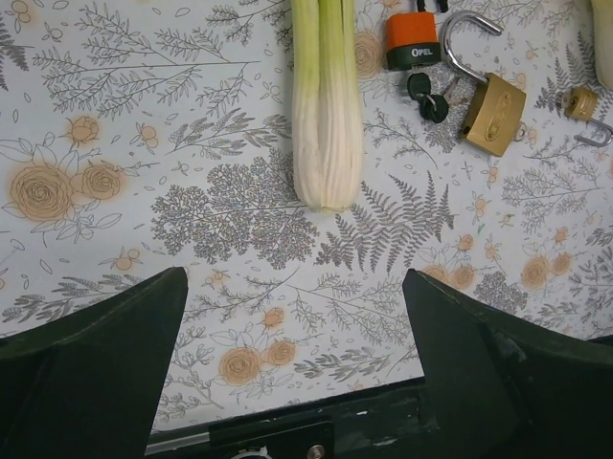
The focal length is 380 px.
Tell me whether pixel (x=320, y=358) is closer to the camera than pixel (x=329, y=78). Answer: Nope
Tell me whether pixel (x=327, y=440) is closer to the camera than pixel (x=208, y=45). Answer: Nope
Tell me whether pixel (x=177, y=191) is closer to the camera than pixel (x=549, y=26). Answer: Yep
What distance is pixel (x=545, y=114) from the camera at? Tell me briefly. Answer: 39.6 centimeters.
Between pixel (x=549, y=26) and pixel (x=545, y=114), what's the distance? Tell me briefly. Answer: 8.5 centimeters
